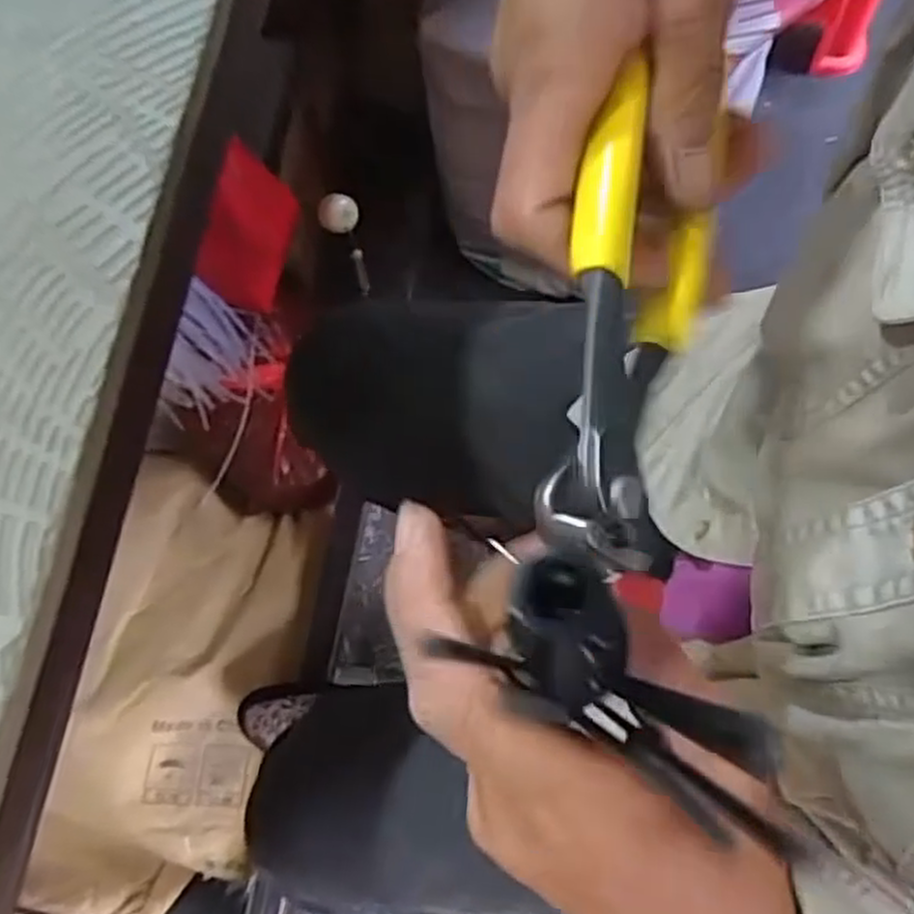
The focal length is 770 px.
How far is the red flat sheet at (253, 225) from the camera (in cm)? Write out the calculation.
Edge pixels: (264, 164), (226, 303)
Actual span ≈ 13.9 cm
Span in pixels = √((264 - 226)² + (303 - 164)²) = 144 px
Distance from the camera = focal length · actual span / span in pixels = 770 · 13.9 / 144 = 74.3 cm
